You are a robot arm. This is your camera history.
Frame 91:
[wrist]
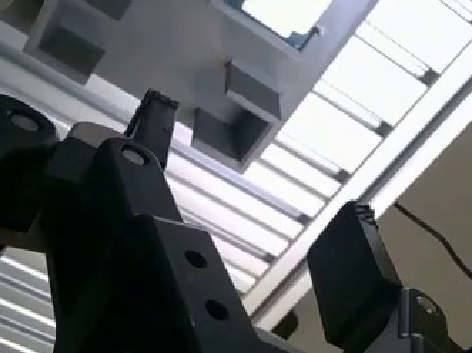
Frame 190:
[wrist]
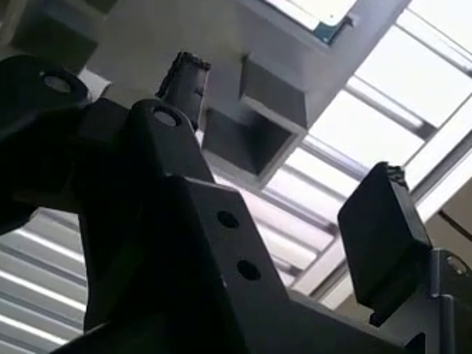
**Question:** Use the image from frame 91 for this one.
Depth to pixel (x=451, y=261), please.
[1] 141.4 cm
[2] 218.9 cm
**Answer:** 1

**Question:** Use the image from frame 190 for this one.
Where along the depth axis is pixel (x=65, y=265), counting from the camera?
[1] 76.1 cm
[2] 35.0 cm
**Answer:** 2

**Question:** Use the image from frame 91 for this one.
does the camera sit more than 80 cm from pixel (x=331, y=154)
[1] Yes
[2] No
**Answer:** 2

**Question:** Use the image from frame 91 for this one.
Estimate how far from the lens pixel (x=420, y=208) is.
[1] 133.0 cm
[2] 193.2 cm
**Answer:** 1

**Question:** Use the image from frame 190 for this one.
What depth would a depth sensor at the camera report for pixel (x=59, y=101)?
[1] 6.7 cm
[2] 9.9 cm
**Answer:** 2

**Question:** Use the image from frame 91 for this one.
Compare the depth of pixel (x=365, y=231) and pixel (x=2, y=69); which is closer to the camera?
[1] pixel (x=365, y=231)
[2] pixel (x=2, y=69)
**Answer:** 1

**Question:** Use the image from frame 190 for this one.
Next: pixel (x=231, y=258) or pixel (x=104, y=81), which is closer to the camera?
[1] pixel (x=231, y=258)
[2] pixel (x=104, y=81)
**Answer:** 1

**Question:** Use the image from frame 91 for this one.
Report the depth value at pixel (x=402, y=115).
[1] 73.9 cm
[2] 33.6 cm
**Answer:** 2

